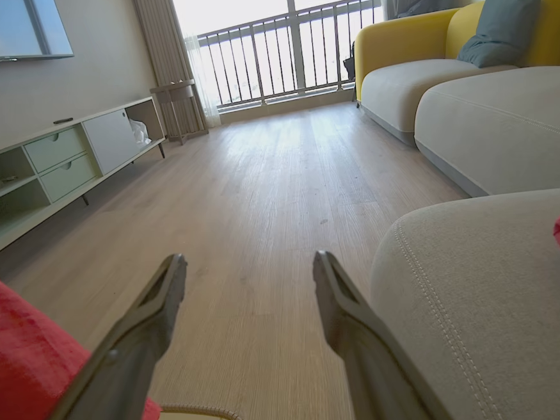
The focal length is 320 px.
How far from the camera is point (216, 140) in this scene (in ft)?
9.372

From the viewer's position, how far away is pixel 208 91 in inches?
134.72

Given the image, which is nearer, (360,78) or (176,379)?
(176,379)

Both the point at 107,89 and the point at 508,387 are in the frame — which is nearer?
the point at 508,387

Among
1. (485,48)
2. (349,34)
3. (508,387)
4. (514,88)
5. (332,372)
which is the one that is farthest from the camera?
(349,34)

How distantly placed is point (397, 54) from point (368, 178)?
1477mm

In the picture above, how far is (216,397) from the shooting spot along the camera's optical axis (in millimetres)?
624

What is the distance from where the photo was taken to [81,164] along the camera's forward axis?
1.621 meters

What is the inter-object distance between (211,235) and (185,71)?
2.575 m

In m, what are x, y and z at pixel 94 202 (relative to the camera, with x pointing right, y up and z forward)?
(-1.167, 0.045, 1.884)

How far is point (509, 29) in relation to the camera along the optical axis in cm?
145.7

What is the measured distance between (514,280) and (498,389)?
111 millimetres

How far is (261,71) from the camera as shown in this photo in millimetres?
3458

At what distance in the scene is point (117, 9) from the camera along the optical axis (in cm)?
266.4

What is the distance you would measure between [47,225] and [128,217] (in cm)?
54.0

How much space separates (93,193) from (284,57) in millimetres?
2403

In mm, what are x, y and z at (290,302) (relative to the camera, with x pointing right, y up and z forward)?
(24, -244, 842)

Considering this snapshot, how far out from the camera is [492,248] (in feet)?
1.189

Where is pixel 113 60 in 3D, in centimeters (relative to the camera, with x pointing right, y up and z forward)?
(-140.0, 126.1, 253.2)

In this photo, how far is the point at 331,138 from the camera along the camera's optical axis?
2219mm

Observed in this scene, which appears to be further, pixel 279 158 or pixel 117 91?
pixel 117 91

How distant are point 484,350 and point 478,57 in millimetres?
1744

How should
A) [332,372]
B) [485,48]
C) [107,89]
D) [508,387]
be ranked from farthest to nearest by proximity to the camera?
[107,89], [485,48], [332,372], [508,387]
